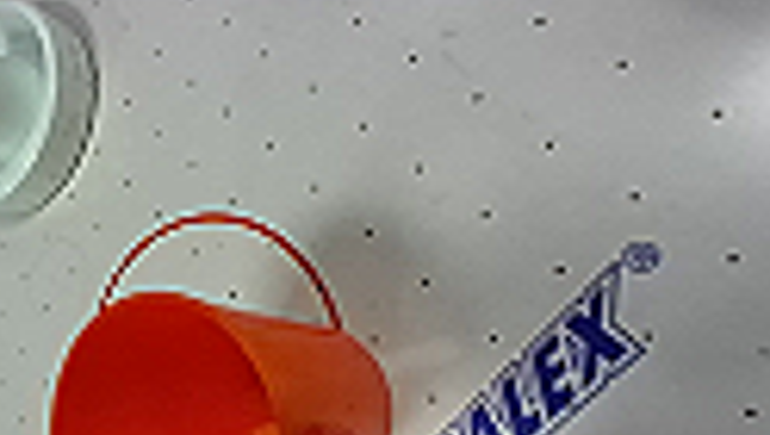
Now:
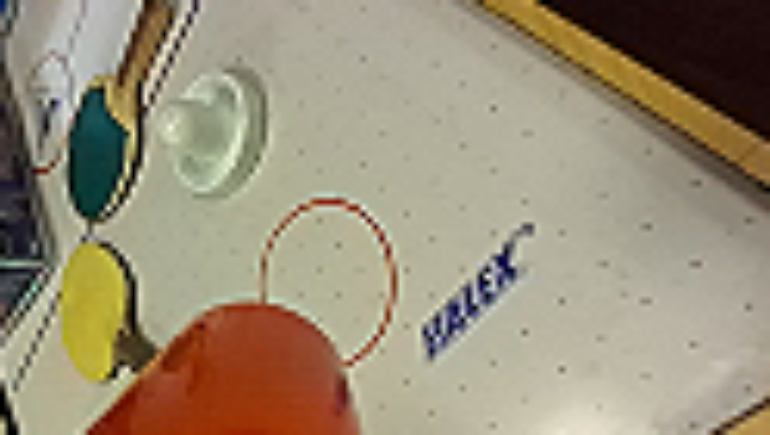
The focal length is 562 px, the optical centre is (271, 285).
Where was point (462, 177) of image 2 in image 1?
[482, 157]
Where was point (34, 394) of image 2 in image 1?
out of view
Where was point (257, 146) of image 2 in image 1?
[82, 124]
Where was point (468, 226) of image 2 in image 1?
[503, 254]
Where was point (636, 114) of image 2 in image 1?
out of view
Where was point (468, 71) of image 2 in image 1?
out of view
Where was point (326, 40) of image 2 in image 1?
out of view
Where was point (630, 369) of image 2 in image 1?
out of view
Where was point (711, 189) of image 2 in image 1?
out of view
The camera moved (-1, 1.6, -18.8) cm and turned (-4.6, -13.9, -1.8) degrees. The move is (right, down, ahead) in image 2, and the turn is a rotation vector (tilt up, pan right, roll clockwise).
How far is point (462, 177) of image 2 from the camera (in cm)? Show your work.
In image 1: (482, 157)
Lens distortion: small
Corrected for the turn = (482, 157) rotated by (4.6, 13.9, 1.8) degrees = (670, 97)
Parallax in x = 670 - 462 = 208 px
Pixels from centre = 670 - 271 = 399 px
Depth = (focal length * move right - pixels from centre * move ahead) / parallax = (562 * (-1) - 399 * (-18.8)) / 208 = (-562 - (-7501.2)) / 208 = 6939.2 / 208 = 33.4 cm
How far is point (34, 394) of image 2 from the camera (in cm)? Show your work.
In image 1: out of view, so can't triangulate
Depth ≈ 79.6 cm
